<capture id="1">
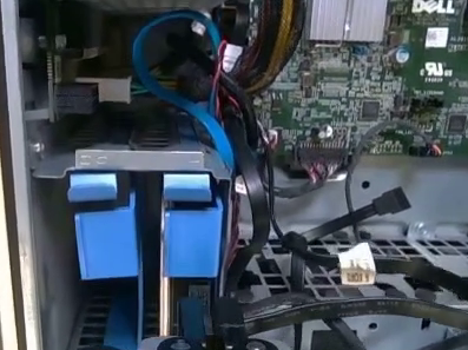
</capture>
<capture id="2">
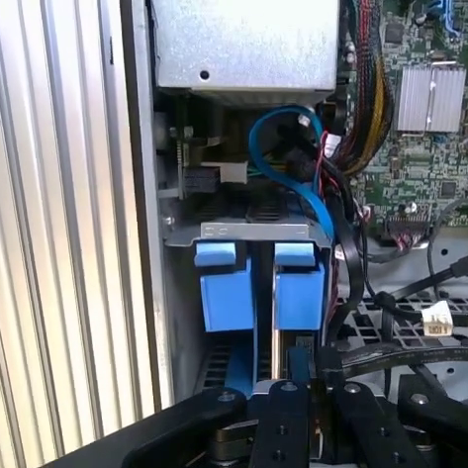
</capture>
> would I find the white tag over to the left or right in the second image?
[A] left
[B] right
[B]
